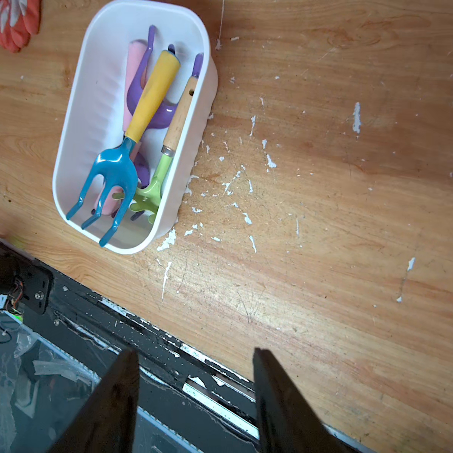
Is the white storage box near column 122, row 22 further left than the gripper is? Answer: yes
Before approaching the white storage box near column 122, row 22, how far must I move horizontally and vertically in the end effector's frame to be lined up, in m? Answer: Aligning the claw with the white storage box near column 122, row 22 in the gripper frame takes 0.10 m to the left and 0.15 m up.
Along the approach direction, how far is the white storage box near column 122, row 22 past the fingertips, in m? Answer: The gripper's remaining advance to be level with the white storage box near column 122, row 22 is 0.30 m.
